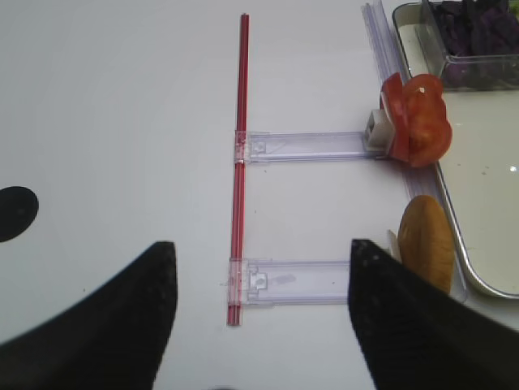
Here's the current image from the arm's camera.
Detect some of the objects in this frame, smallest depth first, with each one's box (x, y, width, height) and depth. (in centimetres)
brown oval object: [397, 195, 58, 98]; 25.2 cm
red stick: [227, 14, 22, 312]; 32.1 cm
clear plastic strip: [229, 259, 121, 47]; 33.6 cm
red tomato: [409, 115, 44, 52]; 35.6 cm
red tomato: [381, 73, 28, 89]; 36.9 cm
white tray: [393, 4, 126, 295]; 38.4 cm
black disc: [0, 186, 39, 56]; 38.8 cm
clear plastic strip: [235, 132, 149, 31]; 41.2 cm
clear plastic container: [417, 0, 102, 90]; 41.7 cm
clear plastic strip: [362, 0, 47, 83]; 47.3 cm

